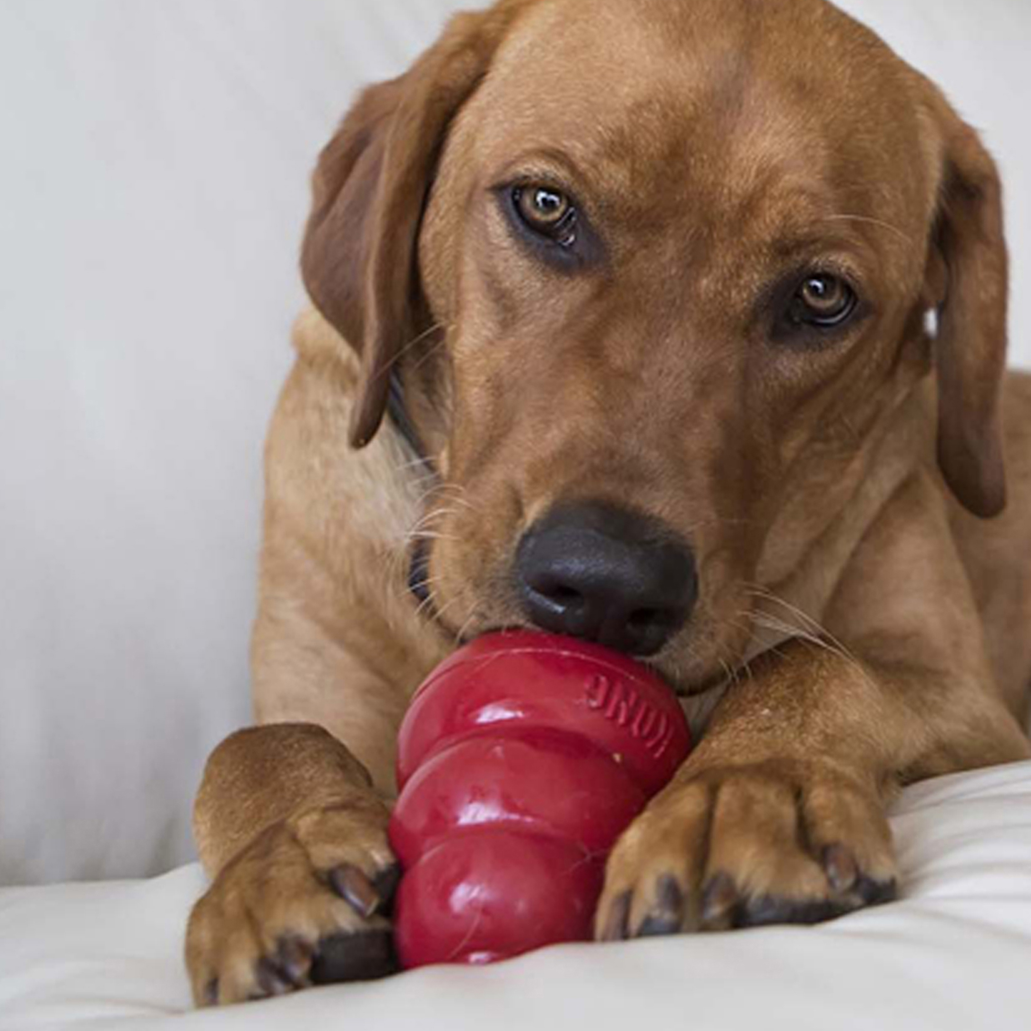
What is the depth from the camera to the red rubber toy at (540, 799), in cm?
47.7
